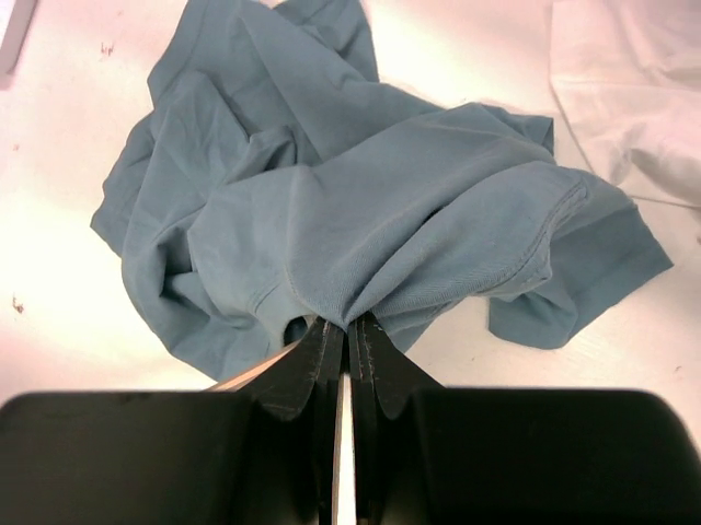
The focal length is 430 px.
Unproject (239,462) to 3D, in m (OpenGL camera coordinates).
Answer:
(-0.009, -0.017, -0.037)

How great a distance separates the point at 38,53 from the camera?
425mm

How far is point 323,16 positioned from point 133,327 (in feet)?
1.102

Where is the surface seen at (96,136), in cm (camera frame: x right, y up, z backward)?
(-24.4, 12.2, -41.7)

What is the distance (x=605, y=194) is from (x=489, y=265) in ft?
0.610

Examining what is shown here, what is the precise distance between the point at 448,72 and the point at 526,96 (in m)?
0.066

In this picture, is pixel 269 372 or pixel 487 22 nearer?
pixel 269 372

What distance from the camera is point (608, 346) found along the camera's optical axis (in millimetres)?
341

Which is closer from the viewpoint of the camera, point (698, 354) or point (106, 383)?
point (698, 354)

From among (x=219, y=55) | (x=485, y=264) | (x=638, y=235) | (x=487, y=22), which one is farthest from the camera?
(x=219, y=55)

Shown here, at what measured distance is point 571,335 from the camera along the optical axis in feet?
1.082

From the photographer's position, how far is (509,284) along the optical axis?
173 mm

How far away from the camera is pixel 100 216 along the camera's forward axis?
0.407 m

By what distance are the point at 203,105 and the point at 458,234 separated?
11.40 inches

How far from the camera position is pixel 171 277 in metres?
0.349

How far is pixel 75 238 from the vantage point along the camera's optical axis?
1.394ft

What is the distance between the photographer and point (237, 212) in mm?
313
